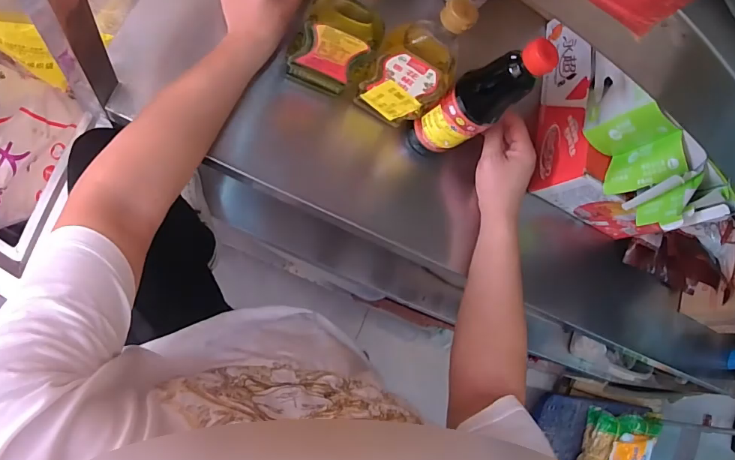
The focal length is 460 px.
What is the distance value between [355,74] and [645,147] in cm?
38.2

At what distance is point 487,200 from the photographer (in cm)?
55.3

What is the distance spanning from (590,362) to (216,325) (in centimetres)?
110.0

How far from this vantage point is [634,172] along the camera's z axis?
50.0cm

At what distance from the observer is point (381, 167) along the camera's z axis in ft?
2.04

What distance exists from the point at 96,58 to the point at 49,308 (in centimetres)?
26.7

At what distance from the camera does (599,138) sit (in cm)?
51.9

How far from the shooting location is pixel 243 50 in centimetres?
43.4

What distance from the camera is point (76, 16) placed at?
29.0cm

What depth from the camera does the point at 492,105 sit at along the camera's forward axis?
1.477 feet

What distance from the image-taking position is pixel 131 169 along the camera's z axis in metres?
0.35

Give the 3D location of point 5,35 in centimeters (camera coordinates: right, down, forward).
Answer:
(-48.4, -25.6, 44.0)

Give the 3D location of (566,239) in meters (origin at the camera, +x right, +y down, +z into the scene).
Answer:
(0.330, 0.024, 0.711)

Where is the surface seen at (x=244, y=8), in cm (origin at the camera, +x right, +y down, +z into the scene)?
(-12.6, -23.7, 44.1)

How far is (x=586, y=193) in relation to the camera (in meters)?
0.57
